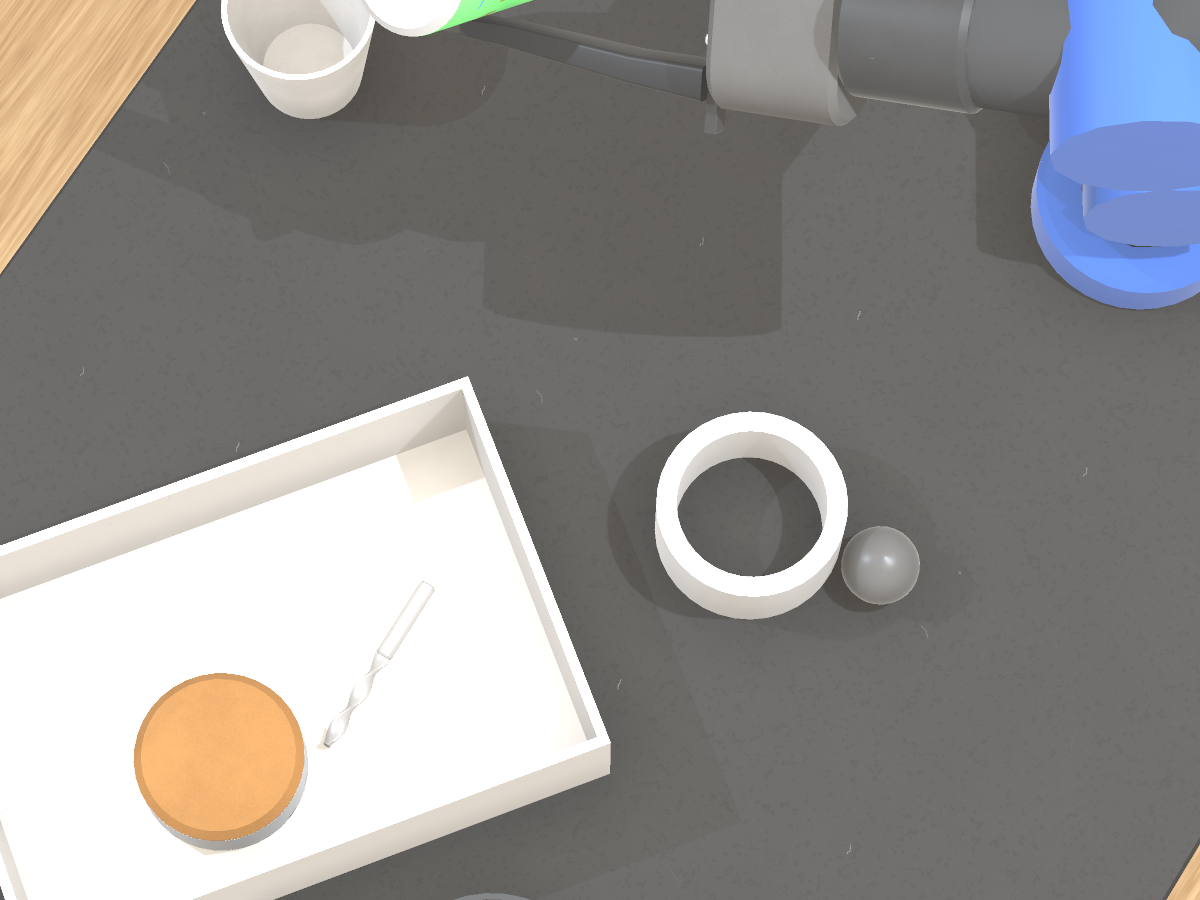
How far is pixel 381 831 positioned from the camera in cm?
193.9

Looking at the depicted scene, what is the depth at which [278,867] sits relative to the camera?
192.8cm

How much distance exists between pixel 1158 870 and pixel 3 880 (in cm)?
57.3

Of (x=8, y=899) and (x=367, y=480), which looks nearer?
(x=8, y=899)

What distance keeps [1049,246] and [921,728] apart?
261 mm

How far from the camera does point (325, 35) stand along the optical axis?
2.123 metres

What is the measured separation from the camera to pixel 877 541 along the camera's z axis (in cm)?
201.1

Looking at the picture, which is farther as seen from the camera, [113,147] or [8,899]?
[113,147]

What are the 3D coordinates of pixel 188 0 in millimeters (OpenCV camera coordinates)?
(-310, -338, 3005)

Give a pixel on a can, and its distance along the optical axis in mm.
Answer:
(221, 761), 1979 mm

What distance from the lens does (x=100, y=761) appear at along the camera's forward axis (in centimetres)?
201.4

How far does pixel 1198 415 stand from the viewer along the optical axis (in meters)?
2.069

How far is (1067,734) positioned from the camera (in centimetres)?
202.2

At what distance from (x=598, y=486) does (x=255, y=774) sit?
236mm

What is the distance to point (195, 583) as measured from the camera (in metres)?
2.040

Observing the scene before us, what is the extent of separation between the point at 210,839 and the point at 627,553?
0.261 metres

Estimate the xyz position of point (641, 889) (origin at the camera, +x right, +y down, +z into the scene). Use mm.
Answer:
(21, 220, 2000)
